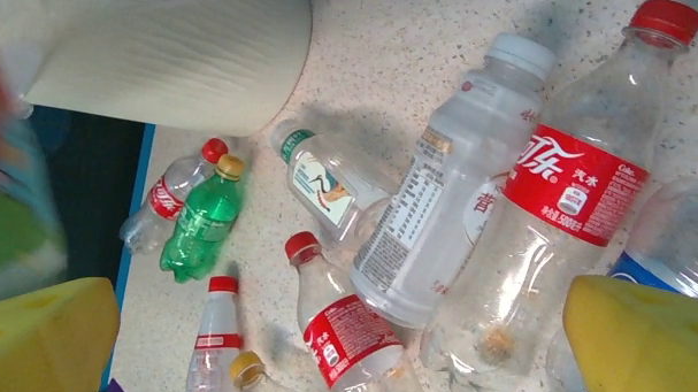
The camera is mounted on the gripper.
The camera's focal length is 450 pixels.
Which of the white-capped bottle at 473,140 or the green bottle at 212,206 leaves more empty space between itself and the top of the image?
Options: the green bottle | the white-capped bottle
the green bottle
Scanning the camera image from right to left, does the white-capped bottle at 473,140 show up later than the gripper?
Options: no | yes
no
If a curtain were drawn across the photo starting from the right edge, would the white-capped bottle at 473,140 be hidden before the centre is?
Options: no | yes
yes
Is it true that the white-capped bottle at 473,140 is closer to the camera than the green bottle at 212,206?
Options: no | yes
yes
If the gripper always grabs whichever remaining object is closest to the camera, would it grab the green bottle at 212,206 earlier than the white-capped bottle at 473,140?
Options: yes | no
no
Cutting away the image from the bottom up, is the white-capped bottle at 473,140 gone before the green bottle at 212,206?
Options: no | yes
no
